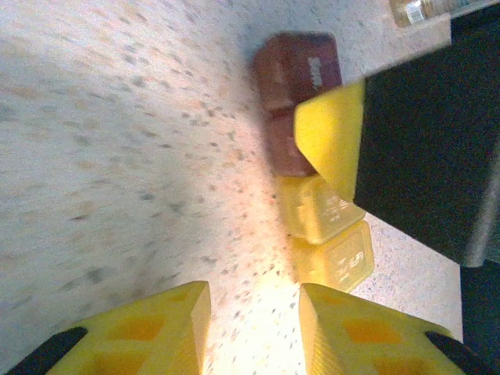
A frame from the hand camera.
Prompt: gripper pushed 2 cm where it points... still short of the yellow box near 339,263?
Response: Yes

